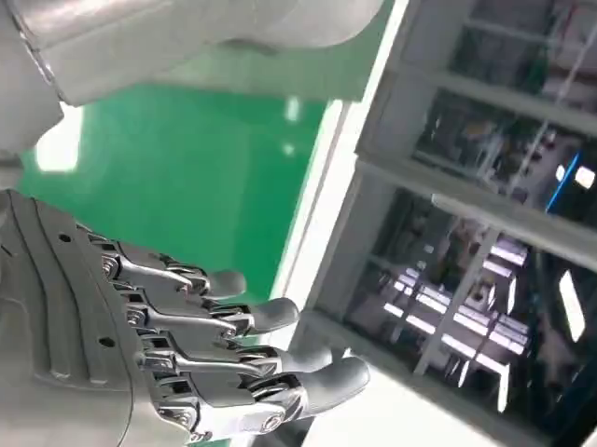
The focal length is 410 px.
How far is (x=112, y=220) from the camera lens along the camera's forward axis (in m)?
0.378

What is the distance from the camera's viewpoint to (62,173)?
31.6 cm

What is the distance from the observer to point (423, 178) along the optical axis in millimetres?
2278

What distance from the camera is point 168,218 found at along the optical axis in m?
0.447

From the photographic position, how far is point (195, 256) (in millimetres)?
517

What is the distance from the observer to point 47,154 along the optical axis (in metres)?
0.298

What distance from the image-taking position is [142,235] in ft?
1.375

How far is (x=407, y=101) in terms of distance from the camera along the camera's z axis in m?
2.343
